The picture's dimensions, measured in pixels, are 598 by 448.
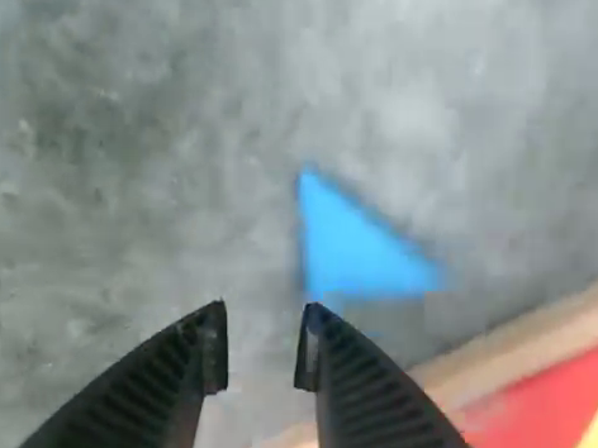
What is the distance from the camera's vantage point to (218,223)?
141 millimetres

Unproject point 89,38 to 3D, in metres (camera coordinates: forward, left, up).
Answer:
(0.124, 0.046, 0.041)

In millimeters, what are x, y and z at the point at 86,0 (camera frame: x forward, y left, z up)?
(122, 46, 48)

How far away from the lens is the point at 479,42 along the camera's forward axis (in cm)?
13.2

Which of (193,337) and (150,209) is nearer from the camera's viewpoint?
(193,337)

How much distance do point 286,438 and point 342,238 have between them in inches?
2.36

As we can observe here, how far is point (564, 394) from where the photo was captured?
154 mm

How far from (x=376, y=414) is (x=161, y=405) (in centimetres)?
3.6

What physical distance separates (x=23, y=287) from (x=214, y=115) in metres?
0.066

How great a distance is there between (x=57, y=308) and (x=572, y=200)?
13.3cm

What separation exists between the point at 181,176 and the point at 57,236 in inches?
1.35

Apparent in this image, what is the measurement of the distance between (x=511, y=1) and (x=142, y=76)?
8.3 cm

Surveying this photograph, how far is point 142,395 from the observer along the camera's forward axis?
96mm

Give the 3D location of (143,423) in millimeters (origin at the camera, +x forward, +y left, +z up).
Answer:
(91, 25, -32)

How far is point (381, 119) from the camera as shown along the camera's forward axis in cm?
13.6

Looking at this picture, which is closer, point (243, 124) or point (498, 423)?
point (243, 124)

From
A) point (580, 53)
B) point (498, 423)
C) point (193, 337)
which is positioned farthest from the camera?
point (498, 423)

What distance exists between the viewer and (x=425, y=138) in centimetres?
13.8

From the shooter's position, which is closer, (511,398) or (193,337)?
(193,337)

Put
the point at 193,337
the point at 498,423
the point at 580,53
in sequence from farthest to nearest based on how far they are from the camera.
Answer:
the point at 498,423, the point at 580,53, the point at 193,337

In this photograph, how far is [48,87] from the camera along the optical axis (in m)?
0.127

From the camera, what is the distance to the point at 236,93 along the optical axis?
0.429 ft

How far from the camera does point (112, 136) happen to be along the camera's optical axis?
132 millimetres
